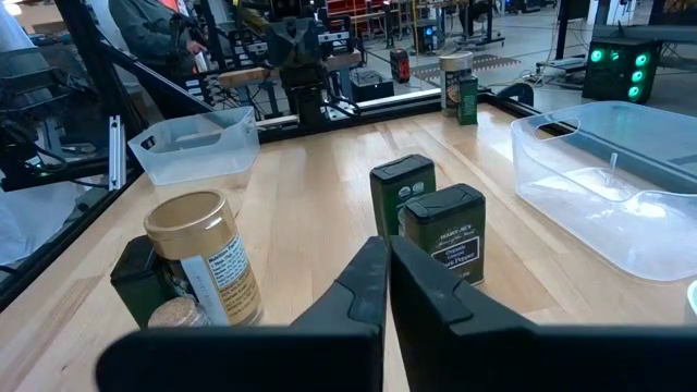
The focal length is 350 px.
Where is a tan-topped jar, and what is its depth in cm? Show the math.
Location: (190, 223)
Endpoints: (170, 276), (243, 249)
Apparent size = sqrt((243 - 170)^2 + (276 - 249)^2) = 78 px
True size ≈ 5.3 cm
Depth = focal length * true size / apparent size = 350 * 5.3 / 78 = 23.8 cm
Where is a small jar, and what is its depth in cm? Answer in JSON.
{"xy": [178, 314], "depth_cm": 22.9}
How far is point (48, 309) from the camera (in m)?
0.354
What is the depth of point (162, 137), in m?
0.702
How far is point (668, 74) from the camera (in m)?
3.241
